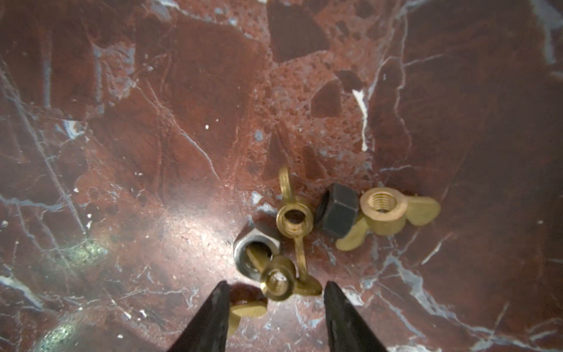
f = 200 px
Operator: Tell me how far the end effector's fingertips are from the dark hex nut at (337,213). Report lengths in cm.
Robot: 4.6 centimetres
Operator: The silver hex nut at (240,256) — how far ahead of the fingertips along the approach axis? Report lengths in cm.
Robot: 0.8 centimetres
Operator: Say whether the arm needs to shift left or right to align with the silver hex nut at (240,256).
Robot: Left
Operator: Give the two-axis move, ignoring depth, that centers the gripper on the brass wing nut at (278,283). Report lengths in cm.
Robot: 0.0 centimetres to the right, then 1.0 centimetres up
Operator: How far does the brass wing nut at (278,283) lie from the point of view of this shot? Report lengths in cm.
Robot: 8.7 centimetres
